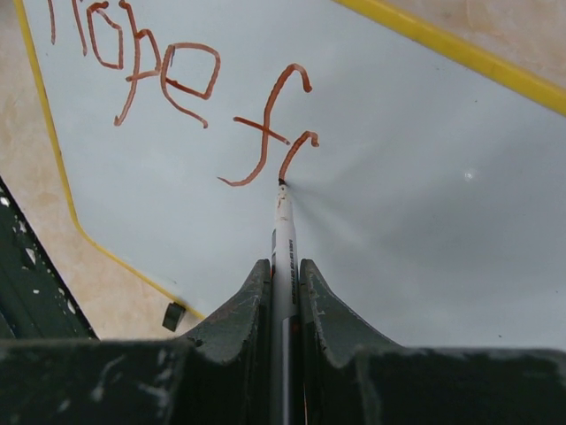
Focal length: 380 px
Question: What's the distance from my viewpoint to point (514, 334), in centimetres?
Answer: 17.4 cm

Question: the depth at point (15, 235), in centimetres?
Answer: 38.7 cm

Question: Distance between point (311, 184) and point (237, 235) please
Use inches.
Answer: 2.9 in

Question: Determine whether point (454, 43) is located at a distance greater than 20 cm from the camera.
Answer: no

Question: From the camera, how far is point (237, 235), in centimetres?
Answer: 23.2 cm

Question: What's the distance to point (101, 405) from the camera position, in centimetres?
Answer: 3.1 cm

